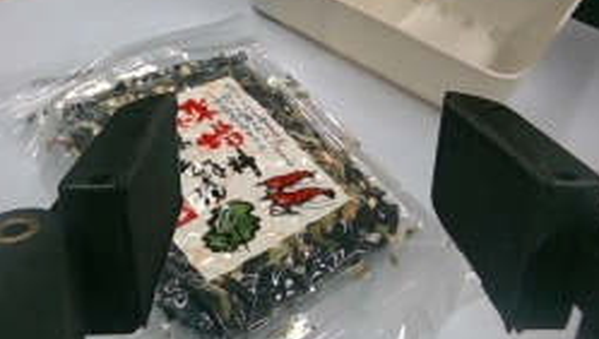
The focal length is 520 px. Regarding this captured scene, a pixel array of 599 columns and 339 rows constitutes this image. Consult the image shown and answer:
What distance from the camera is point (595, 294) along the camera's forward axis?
0.075 m

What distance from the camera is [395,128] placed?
367mm

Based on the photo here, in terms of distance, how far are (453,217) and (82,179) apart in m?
0.068

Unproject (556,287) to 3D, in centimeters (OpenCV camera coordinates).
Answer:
(4.0, 1.8, 8.3)

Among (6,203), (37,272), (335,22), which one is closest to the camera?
(37,272)

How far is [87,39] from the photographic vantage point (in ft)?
1.210

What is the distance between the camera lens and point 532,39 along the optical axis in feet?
1.365

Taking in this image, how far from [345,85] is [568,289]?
0.316 m

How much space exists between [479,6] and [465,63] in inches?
5.53

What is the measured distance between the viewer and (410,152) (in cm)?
35.4

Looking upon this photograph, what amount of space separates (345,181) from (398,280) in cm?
6.5

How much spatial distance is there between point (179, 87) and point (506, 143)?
271 millimetres

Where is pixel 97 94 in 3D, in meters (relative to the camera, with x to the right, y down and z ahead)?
(-0.124, -0.046, 0.315)

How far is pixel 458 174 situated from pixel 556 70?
0.409 meters

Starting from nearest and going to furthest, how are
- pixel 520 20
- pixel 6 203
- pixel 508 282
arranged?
pixel 508 282
pixel 6 203
pixel 520 20

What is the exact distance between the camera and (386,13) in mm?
455

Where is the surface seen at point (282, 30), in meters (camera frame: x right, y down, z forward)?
(-0.014, -0.112, 0.416)

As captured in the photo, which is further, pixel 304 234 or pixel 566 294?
pixel 304 234

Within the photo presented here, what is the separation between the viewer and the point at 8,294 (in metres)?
0.060

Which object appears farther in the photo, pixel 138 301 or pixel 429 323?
pixel 429 323

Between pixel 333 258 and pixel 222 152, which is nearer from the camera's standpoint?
pixel 333 258

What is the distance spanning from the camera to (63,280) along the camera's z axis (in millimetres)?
63

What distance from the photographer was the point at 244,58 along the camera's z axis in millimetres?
366
